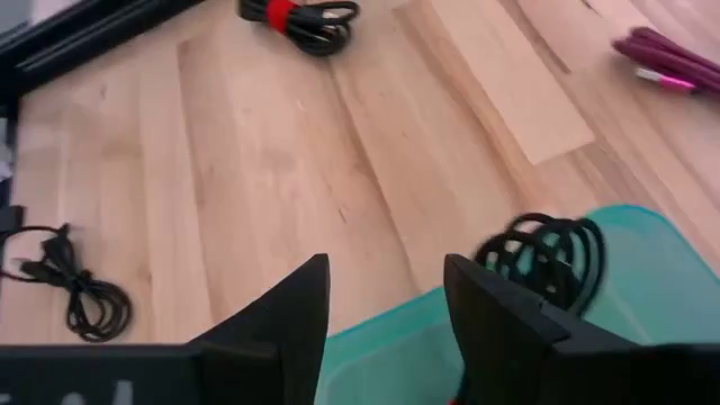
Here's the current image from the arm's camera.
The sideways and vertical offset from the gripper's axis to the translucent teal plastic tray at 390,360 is 0.8 cm to the right and 9.8 cm down.
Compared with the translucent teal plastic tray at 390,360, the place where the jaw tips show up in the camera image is higher.
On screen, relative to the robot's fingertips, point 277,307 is lower.
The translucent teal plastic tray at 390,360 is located 11.8 cm from the end effector's fingertips.
